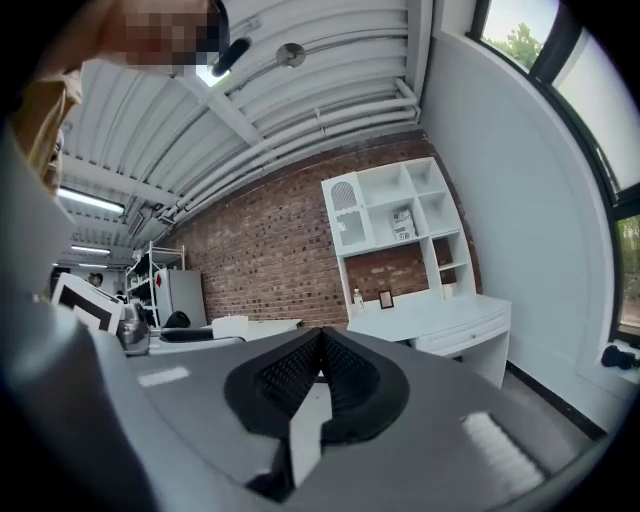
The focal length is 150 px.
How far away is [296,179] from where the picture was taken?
5.371 ft

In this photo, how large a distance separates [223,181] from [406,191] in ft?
6.784

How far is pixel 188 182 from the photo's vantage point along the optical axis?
1.804 meters

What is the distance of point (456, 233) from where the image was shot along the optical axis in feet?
3.062

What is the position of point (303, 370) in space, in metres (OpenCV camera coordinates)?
(-0.012, 0.076, 0.082)

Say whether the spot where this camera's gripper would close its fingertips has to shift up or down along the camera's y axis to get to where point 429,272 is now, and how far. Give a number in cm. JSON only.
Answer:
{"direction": "down", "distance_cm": 10.8}

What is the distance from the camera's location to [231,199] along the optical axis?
1905 mm

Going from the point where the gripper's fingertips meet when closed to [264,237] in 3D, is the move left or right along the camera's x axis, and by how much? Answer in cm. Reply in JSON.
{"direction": "left", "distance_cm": 65.9}

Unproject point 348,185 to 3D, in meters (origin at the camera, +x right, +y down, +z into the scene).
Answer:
(0.208, -0.532, 1.131)

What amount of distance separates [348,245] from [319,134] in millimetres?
1181

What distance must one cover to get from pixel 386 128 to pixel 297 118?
1004 millimetres

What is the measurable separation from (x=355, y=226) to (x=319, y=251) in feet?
1.659

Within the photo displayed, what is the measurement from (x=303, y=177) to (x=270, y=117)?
2.732 feet

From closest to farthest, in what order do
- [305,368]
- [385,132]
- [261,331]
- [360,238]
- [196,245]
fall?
[305,368] < [360,238] < [261,331] < [385,132] < [196,245]

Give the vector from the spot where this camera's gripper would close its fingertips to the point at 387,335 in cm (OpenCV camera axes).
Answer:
(34.5, 38.0, 58.3)

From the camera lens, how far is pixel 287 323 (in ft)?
4.385

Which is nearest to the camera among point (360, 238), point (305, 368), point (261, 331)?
point (305, 368)

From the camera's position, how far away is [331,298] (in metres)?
1.402

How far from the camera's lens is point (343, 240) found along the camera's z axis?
110.7cm

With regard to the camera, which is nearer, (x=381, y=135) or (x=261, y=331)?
(x=261, y=331)

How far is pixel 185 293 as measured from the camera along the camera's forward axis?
1581mm

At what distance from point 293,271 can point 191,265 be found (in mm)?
1962

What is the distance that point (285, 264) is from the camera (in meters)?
1.561

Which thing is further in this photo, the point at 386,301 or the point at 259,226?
the point at 259,226

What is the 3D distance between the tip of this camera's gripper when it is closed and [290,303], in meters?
1.513

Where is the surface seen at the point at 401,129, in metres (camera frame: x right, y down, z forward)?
(0.906, -1.408, 1.322)
